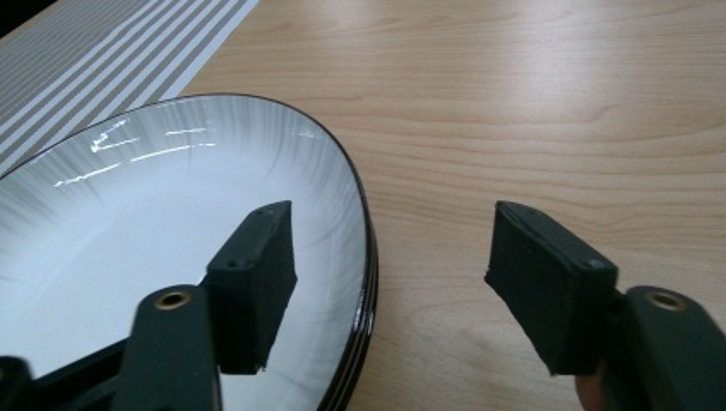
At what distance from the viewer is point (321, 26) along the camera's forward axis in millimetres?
296

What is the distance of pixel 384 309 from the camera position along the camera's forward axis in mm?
146

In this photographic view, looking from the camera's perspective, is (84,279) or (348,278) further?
(84,279)

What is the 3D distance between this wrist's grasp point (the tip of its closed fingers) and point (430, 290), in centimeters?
4.7

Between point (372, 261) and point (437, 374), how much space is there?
0.051m

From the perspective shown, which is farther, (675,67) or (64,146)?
(675,67)

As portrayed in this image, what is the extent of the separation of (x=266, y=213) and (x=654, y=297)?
0.263 feet

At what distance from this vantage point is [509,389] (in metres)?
0.121

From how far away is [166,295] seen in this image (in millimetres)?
66

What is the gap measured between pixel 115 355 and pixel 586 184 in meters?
0.176

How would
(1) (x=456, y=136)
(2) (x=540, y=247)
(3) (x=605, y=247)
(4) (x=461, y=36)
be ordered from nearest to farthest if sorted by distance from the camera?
(2) (x=540, y=247) → (3) (x=605, y=247) → (1) (x=456, y=136) → (4) (x=461, y=36)

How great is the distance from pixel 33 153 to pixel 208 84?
0.132 metres

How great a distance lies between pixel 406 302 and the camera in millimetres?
146

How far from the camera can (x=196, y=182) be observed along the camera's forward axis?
0.174 metres

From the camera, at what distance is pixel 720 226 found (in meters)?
0.141

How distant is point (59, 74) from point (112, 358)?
38.8 cm

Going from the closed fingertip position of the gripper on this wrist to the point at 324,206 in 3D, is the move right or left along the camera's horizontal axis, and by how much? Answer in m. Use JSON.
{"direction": "left", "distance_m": 0.023}

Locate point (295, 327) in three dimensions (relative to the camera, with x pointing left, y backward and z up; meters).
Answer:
(0.024, -0.131, -0.043)

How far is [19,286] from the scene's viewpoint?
0.523 feet

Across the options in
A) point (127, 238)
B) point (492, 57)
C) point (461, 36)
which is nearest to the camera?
point (127, 238)

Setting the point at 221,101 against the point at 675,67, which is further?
the point at 675,67

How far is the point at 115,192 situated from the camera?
0.583ft

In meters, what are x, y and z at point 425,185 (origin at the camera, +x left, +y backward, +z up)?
(-0.030, -0.179, 0.009)

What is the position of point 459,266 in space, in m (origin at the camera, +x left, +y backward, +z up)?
(-0.039, -0.151, -0.025)

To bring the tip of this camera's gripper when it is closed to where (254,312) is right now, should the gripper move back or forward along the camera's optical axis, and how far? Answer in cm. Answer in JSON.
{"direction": "back", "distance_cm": 4.3}

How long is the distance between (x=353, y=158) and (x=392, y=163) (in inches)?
0.87

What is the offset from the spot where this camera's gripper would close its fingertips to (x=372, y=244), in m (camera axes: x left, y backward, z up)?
(0.006, 0.000, -0.005)
